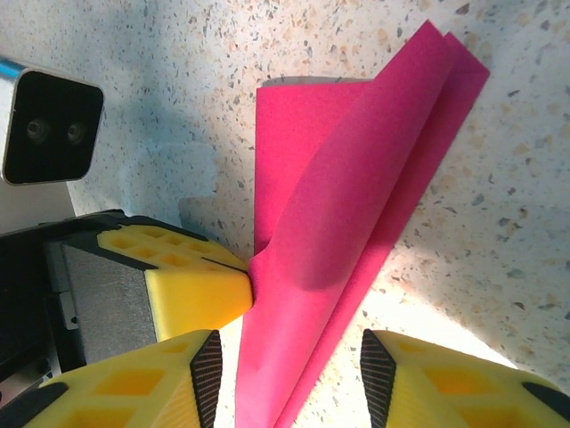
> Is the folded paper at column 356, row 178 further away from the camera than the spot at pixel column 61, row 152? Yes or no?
no
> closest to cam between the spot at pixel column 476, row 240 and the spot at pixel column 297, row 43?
the spot at pixel column 476, row 240
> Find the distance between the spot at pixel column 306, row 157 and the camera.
about 0.121 meters
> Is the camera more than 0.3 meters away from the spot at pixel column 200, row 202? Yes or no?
no
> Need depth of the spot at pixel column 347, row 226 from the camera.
about 0.099 meters
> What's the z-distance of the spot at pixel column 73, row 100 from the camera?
about 0.135 meters
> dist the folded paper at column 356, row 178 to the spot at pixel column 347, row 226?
about 0.014 meters
